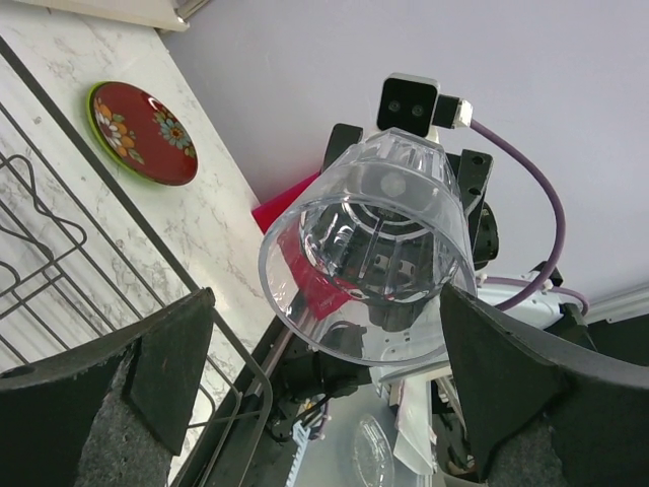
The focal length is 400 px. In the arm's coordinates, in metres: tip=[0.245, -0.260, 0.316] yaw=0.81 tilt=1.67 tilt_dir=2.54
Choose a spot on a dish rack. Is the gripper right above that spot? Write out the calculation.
Dish rack: pixel (53, 278)
Where the gripper would land: (325, 294)
Offset right in the image ≈ -0.022 m
Offset up in the image ≈ 0.163 m
Image right, in the arm's axes = (cos(yaw), sin(yaw)) = (cos(0.81), sin(0.81)) = (0.689, 0.724)
Image up, in the arm's axes = (-sin(yaw), cos(yaw)) = (-0.724, 0.689)
Move = offset right × image right + offset up × image up = -0.022 × (0.689, 0.724) + 0.163 × (-0.724, 0.689) = (-0.133, 0.096) m
Target = tip + move = (0.245, -0.260) + (-0.133, 0.096) = (0.112, -0.164) m
Distance to move = √((-0.133)² + 0.096²) = 0.164 m
Lined up (within 0.02 m)? 0.164 ≥ 0.02, so no
